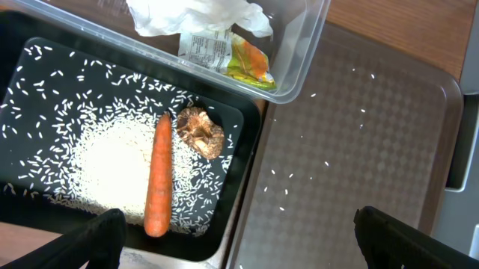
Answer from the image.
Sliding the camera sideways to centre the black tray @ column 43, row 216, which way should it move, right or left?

left

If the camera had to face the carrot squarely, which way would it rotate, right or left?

left

